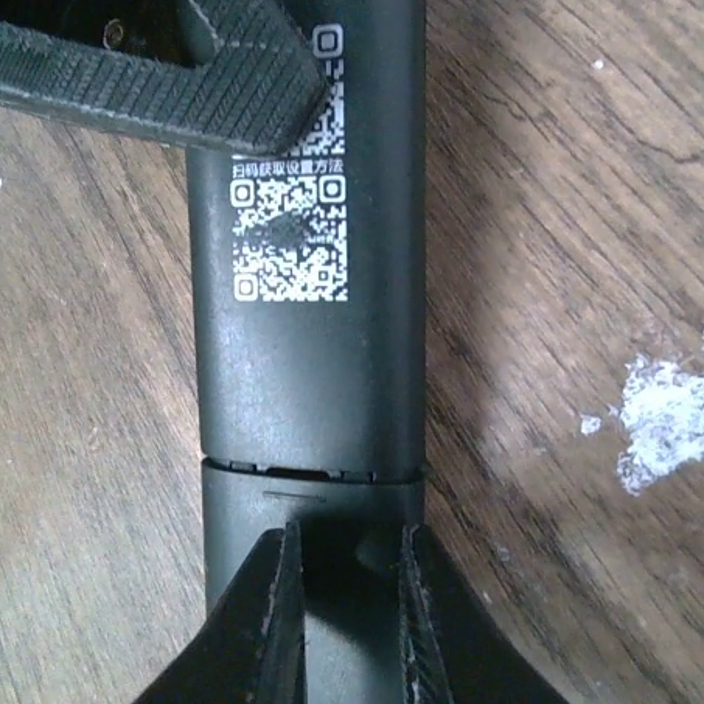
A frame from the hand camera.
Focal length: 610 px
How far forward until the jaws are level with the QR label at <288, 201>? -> 2.0 cm
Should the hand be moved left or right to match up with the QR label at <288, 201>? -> left
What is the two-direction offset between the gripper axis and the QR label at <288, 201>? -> 1.4 cm left / 5.2 cm up
